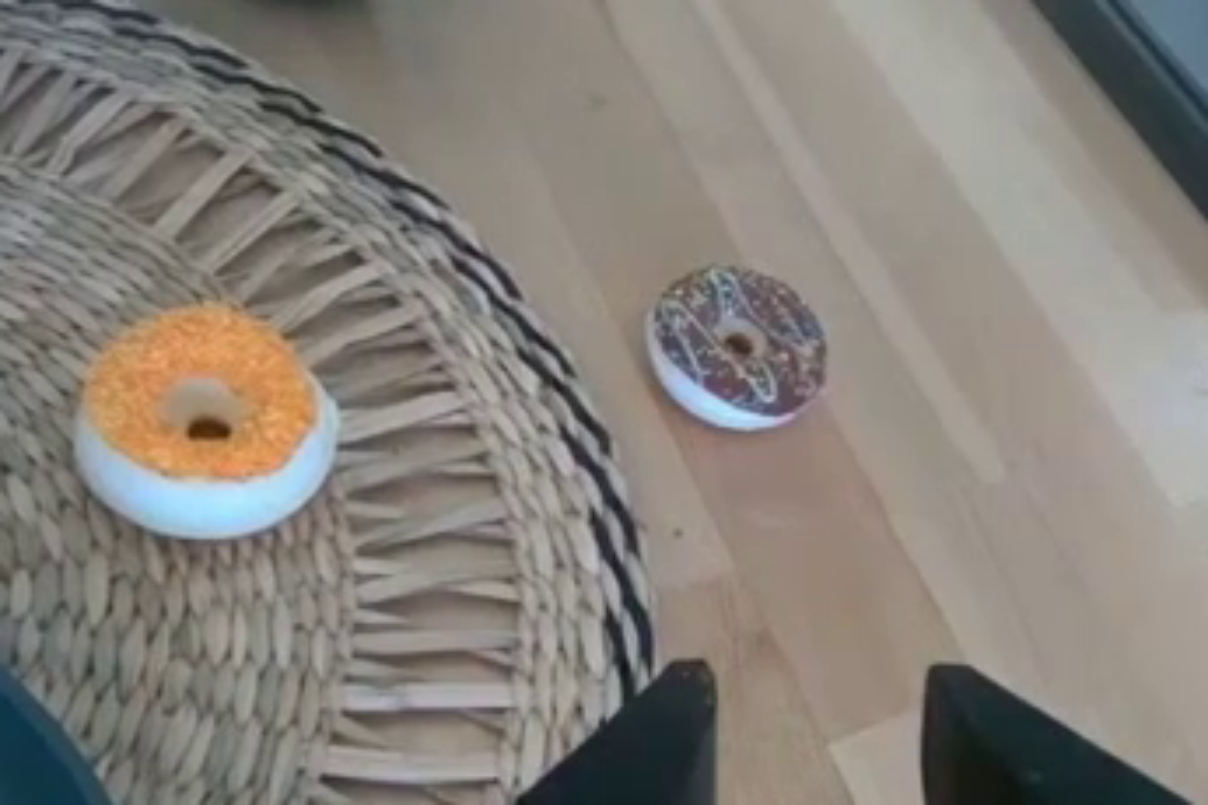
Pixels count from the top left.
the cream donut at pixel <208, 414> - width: 4.7 cm.
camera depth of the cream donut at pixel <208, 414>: 22.9 cm.
